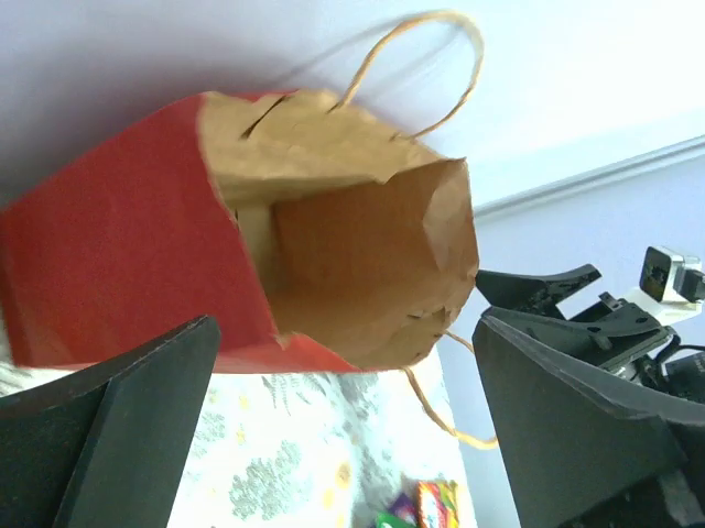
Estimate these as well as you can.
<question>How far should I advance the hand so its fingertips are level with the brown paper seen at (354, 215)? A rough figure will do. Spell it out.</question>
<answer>twenty-six centimetres</answer>
